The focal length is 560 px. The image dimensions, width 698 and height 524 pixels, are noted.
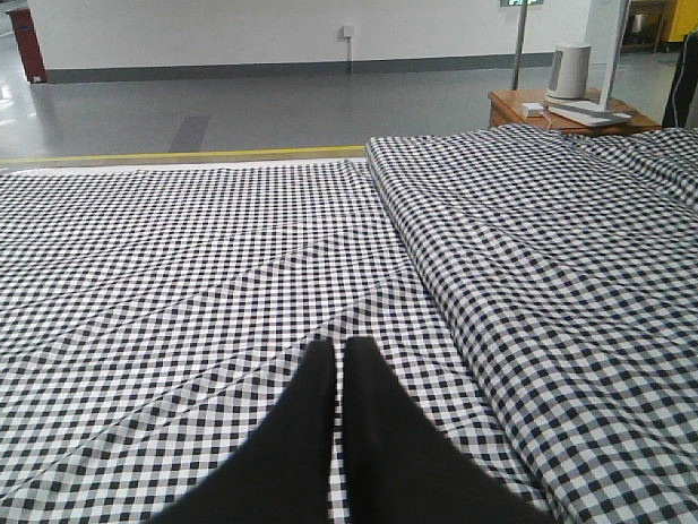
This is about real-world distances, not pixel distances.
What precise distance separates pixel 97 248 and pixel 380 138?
71.9 cm

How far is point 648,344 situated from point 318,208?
731 millimetres

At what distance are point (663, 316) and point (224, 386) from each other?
570 mm

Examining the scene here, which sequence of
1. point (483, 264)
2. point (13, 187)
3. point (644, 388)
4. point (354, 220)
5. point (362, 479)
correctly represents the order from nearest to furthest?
point (362, 479), point (644, 388), point (483, 264), point (354, 220), point (13, 187)

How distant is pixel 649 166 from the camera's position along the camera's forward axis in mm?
1263

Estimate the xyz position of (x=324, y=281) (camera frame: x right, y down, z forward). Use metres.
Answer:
(-0.043, 0.033, 0.977)

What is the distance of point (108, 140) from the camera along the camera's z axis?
11.081ft

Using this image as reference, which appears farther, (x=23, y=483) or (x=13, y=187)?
(x=13, y=187)

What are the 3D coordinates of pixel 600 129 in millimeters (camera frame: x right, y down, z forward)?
(759, -402, 1701)

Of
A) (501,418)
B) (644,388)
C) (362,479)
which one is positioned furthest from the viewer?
(501,418)

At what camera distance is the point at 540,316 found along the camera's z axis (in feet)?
2.426

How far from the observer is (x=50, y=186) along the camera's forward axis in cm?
137.3

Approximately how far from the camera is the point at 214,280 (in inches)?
38.86

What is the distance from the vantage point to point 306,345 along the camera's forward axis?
81.8cm

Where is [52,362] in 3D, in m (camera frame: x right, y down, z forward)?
(-0.420, 0.142, 0.801)

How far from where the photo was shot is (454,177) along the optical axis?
3.896ft

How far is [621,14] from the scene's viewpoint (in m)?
1.632

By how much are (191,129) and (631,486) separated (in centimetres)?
343.0

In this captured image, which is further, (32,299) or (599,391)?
(32,299)

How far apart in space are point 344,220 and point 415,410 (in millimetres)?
1100

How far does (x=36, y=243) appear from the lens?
1119mm

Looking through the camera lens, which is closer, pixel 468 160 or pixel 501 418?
pixel 501 418

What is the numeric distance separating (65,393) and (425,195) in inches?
27.91
